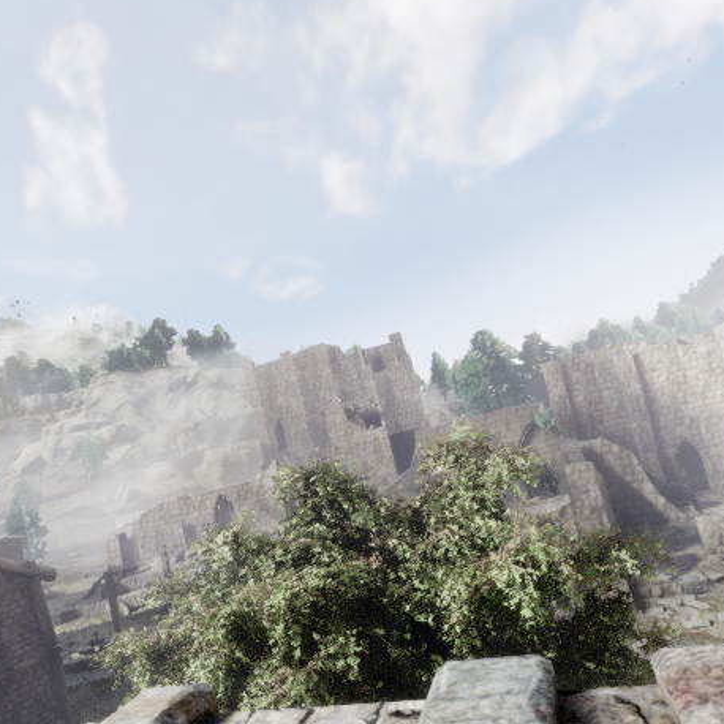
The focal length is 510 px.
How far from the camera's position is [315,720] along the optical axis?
2.91 meters

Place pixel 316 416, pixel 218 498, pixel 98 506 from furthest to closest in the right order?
pixel 98 506, pixel 316 416, pixel 218 498

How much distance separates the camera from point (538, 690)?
2.35m

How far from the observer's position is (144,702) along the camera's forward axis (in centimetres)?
331

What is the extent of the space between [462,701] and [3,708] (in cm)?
2182

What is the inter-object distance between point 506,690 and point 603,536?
8.11m

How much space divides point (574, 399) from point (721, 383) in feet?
31.8

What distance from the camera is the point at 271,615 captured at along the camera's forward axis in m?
6.44

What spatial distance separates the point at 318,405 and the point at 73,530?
39127 mm

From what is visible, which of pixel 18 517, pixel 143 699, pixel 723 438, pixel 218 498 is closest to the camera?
pixel 143 699

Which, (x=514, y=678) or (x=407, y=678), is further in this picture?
(x=407, y=678)

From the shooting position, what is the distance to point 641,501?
27911 millimetres

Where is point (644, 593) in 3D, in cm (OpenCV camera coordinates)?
(1110, 919, 1895)

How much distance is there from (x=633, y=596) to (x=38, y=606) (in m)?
23.0

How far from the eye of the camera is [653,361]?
37.2m

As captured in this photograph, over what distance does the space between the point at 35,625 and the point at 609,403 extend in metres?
37.4

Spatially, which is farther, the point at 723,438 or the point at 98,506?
the point at 98,506

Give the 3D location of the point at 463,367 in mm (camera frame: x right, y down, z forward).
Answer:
(15862, 1375, 78603)

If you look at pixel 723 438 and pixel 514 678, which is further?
pixel 723 438

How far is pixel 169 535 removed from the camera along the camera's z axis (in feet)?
135

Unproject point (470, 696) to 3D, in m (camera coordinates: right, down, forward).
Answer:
(0.55, 1.72, 2.42)

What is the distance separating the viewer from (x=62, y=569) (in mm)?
53576

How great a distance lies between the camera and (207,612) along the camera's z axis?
277 inches
